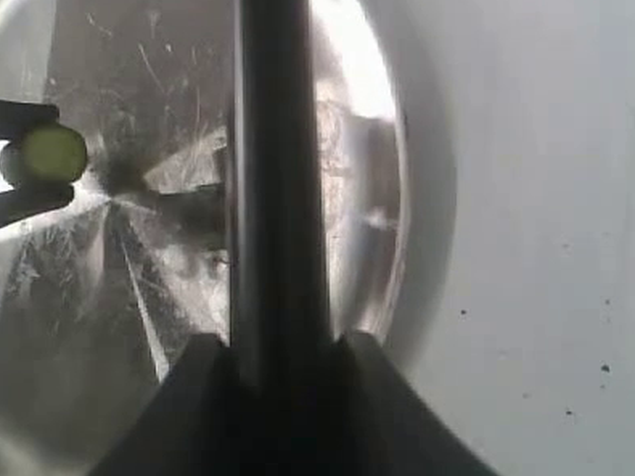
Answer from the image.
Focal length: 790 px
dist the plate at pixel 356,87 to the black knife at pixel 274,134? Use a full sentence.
The vector from the plate at pixel 356,87 to the black knife at pixel 274,134 has a length of 16.2 centimetres.
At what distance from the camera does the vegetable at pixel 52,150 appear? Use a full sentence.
The estimated depth of the vegetable at pixel 52,150 from the camera is 31.1 centimetres.
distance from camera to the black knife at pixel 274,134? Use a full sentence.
Relative to the camera, the black knife at pixel 274,134 sits at a depth of 11.2 centimetres.
